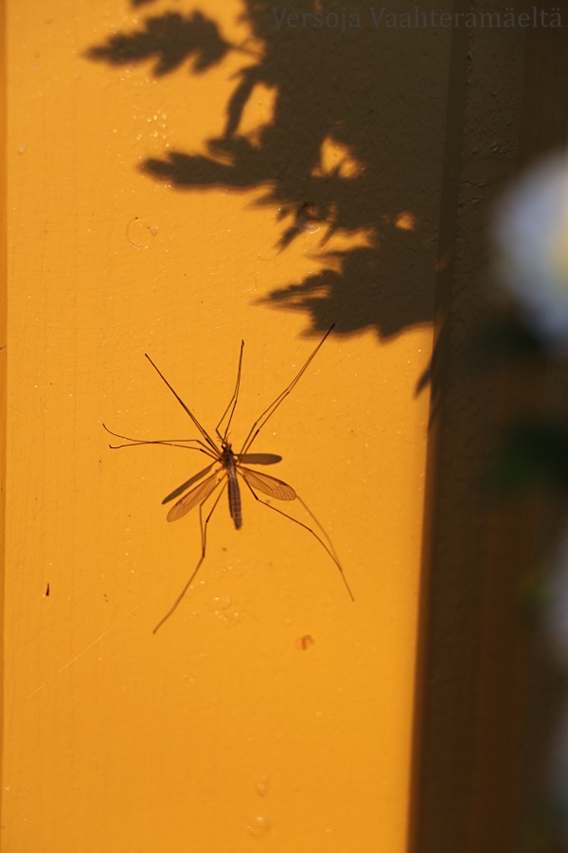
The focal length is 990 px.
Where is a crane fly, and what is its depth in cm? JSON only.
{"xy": [230, 472], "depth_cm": 18.1}
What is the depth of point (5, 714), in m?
0.186
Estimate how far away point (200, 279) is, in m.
0.178
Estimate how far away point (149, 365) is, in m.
0.180
